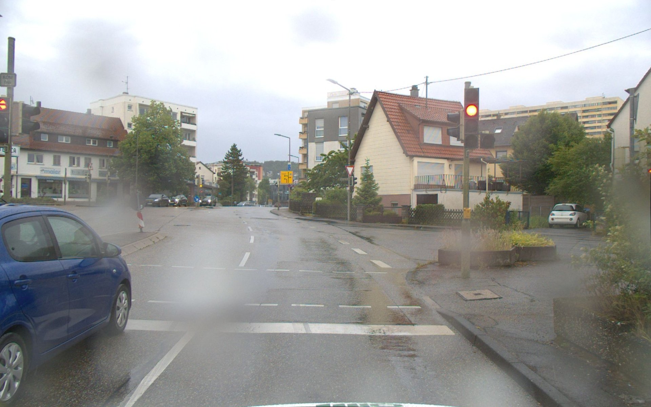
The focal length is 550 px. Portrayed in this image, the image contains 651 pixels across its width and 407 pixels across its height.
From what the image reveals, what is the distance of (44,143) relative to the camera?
74934 millimetres

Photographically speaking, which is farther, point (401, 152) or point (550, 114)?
point (550, 114)

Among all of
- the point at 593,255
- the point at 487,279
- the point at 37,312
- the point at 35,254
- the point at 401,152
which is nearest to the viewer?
the point at 37,312

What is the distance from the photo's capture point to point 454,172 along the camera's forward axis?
3931cm

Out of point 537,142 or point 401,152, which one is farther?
point 537,142

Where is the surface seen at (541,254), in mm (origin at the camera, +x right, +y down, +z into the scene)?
(4681, 1143, 12170)

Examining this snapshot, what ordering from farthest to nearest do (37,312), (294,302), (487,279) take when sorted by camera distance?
1. (487,279)
2. (294,302)
3. (37,312)

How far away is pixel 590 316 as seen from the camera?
506cm

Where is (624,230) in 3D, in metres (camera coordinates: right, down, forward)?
(2.77, 0.27, 5.17)

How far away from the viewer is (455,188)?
116ft

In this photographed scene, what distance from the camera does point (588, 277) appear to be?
5.61 meters

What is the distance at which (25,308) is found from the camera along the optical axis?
3.90 m

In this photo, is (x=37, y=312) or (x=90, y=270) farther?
(x=90, y=270)

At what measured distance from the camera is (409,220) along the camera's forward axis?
110ft

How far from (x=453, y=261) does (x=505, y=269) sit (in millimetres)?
1155

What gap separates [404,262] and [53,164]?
242 feet

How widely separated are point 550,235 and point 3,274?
11.7 meters

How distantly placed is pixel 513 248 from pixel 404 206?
22.3 m

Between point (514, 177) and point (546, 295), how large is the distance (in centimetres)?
3964

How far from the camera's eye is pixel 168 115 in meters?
77.8

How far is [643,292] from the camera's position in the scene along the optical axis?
4.92m

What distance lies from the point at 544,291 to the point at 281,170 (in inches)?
2334

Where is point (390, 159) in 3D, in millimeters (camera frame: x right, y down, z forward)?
(4327, -2806, 39707)
